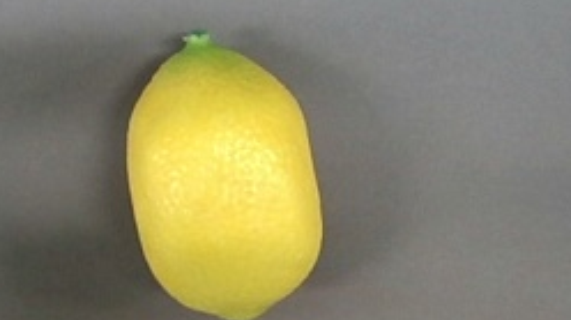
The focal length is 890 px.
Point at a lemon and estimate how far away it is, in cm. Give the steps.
Pixel: (224, 180)
Endpoints: (130, 196), (313, 159)
Apparent size = sqrt((313 - 130)^2 + (196 - 159)^2) = 187 px
Physical size: about 5.7 cm
Depth = focal length * physical size / apparent size = 890 * 5.7 / 187 = 27.1 cm
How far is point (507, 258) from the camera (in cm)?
32.2
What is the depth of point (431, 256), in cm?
32.2
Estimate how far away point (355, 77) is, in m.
0.315
